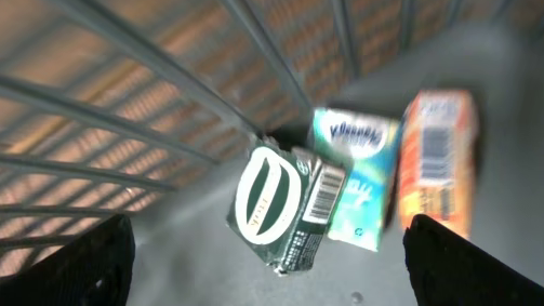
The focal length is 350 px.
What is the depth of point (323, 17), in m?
0.151
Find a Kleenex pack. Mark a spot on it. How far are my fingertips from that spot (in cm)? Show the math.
Where the fingertips would meet: pixel (262, 236), depth ≈ 9.5 cm
Kleenex pack: pixel (356, 138), depth ≈ 20.2 cm
Ahead = object depth - fingertip depth = 20.2 - 9.5 = 10.7 cm
Right of the fingertips ≈ 5.3 cm
Down from the fingertips ≈ -1.8 cm
Straight-line distance = √(ahead² + right² + down²) = √(10.7² + 5.3² + (-1.8)²) = 12.1 cm
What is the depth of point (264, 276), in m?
0.224
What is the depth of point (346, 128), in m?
0.206
